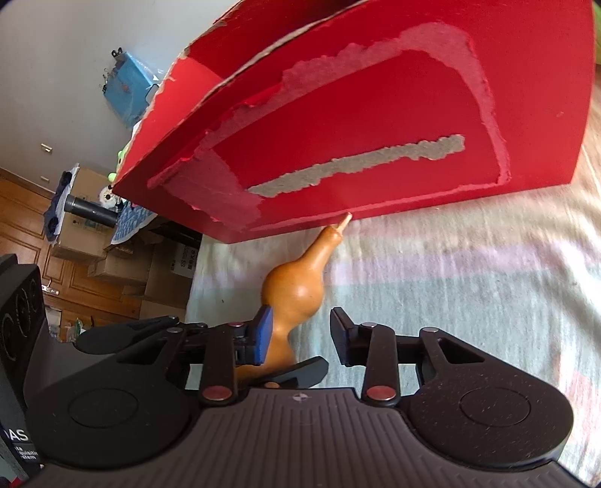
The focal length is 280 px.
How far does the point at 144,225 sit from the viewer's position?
536mm

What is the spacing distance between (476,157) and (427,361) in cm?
8.9

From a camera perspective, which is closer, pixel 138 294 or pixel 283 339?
pixel 283 339

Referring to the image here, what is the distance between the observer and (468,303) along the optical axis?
125 millimetres

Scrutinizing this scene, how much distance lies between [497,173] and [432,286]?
70 millimetres

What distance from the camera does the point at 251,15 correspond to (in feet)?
0.637

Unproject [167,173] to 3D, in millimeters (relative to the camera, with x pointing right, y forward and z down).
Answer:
(-72, 134, -37)

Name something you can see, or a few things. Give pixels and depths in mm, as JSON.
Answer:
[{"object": "red box", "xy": [376, 124], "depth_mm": 97}, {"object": "gourd", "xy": [293, 297], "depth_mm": 136}]

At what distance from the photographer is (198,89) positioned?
250mm

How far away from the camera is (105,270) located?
919 mm

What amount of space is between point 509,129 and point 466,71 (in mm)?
37

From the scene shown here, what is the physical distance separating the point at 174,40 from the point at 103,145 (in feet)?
2.424

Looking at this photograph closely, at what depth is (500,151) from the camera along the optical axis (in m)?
0.095

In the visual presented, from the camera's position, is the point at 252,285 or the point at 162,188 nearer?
the point at 162,188

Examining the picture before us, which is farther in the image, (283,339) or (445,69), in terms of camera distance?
(283,339)

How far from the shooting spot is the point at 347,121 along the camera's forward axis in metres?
0.098

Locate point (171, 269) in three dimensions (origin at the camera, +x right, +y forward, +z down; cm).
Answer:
(-58.4, 115.1, 11.7)

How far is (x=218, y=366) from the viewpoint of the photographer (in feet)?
0.220
